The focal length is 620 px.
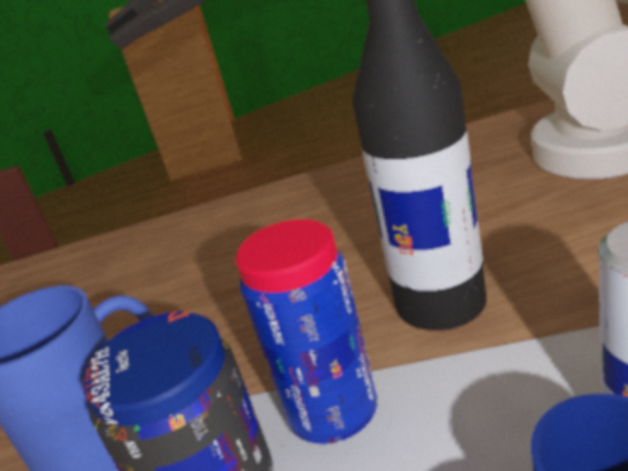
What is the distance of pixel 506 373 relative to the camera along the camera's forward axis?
16.97 inches

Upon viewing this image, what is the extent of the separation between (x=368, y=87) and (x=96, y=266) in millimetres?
441

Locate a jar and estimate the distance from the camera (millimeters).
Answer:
(308, 329), 361 millimeters

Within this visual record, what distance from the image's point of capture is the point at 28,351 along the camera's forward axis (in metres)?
0.458

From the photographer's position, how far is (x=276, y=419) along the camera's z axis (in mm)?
445

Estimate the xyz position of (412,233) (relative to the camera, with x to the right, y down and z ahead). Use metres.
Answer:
(0.071, -0.001, 0.445)

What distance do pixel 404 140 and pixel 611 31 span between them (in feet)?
0.962

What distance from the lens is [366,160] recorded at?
0.442m

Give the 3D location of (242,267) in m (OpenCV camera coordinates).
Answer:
(-0.041, 0.019, 0.358)

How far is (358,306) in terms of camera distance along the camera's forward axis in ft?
1.762

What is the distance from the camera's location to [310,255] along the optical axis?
13.80 inches

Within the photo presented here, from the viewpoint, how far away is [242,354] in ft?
1.701

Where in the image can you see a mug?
[45, 380]

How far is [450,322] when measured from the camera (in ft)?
1.581
